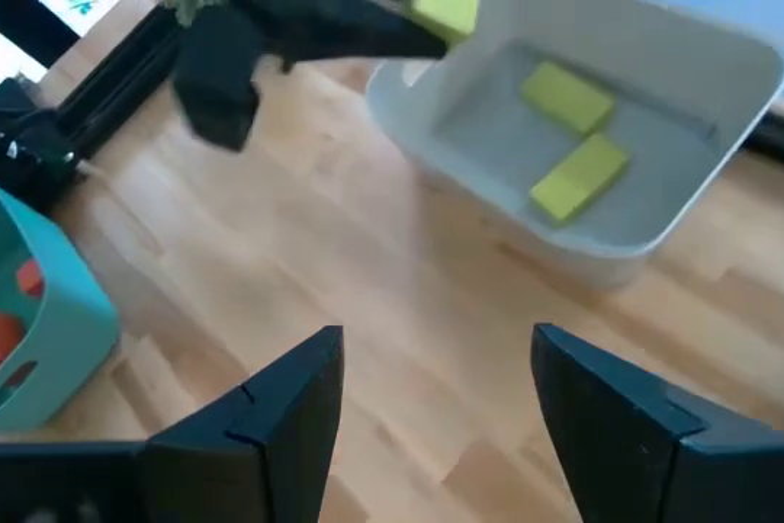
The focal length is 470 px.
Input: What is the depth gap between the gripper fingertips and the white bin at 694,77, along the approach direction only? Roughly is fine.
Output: About 20 cm
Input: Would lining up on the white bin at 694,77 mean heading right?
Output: Yes
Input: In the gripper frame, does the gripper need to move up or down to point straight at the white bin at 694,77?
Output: Up
